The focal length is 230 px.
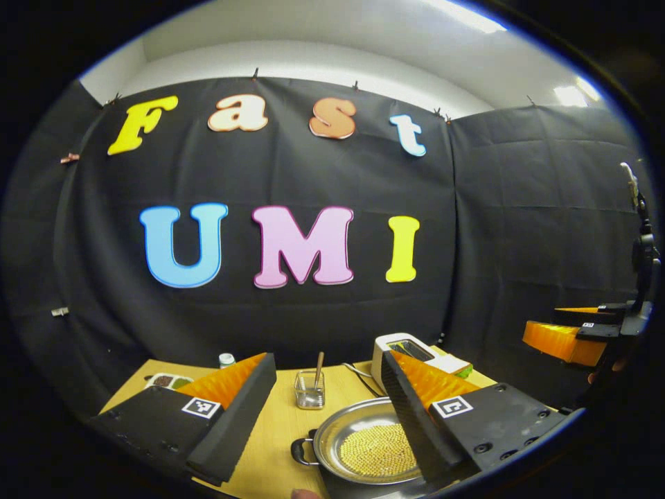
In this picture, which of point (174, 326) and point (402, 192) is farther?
point (402, 192)

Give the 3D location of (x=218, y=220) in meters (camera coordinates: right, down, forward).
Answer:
(-0.375, -0.110, 0.659)

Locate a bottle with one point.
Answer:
(227,360)

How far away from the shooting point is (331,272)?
2.534 ft

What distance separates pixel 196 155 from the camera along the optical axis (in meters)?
0.622

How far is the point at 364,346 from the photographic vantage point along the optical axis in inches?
31.65

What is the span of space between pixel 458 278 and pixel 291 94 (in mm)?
1217

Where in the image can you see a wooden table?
(282,422)

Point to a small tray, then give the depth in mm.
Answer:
[167, 381], 418 mm

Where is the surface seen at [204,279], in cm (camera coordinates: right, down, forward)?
(-42.0, 11.1, 63.9)

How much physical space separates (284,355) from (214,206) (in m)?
0.648

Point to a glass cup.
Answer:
[309,389]

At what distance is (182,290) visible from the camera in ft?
2.025

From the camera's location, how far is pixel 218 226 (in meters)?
0.658

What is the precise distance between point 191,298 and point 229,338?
0.209 m

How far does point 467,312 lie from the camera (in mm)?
862

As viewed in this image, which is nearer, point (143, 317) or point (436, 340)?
point (143, 317)

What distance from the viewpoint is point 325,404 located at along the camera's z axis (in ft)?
1.480

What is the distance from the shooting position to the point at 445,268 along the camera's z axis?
92.4cm

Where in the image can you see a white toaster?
[404, 350]

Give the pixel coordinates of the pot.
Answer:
(370, 443)

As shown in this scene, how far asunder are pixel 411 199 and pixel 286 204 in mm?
516

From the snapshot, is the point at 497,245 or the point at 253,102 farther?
the point at 497,245
